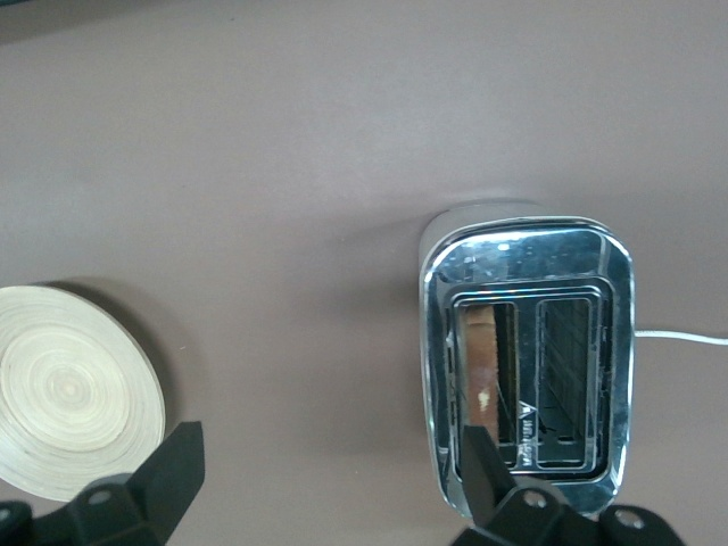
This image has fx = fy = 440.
Report the distance the toaster @ (527,367) lies ahead of the fingertips along the gripper's heading. -> 163 mm.
What advance is still needed to bring the fingertips level with the bread @ (482,371)? -> 165 mm.
Lateral shift needed to align the end effector with the bread @ (482,371)? -> Right 100 mm.
how far is the toaster @ (527,367) off the gripper centerline, left or right? -> Right 133 mm.
